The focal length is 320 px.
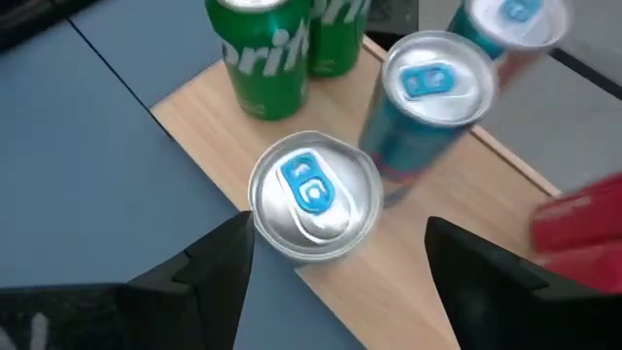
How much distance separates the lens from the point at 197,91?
28.9 centimetres

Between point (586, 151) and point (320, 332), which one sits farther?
point (586, 151)

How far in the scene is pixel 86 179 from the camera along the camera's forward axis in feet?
0.99

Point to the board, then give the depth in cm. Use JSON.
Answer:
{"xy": [210, 111], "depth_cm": 28.2}

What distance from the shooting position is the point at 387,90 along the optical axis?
0.442ft

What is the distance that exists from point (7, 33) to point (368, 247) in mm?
450

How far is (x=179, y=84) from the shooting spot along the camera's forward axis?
0.34 metres

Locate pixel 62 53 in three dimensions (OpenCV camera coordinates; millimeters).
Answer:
(-291, -141, 358)

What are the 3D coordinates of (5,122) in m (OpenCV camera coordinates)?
(-0.324, -0.057, 0.325)

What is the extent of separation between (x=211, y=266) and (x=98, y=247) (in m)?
0.28

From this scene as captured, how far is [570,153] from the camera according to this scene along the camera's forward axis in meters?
1.20

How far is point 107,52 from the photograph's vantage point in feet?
1.17

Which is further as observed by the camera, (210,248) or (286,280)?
(286,280)

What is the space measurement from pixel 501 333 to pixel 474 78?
0.11 meters

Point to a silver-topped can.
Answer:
(313, 194)

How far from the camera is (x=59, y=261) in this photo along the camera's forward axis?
0.27 meters

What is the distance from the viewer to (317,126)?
0.28 meters

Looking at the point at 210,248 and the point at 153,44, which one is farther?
the point at 153,44

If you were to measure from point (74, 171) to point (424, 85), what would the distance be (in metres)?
0.33
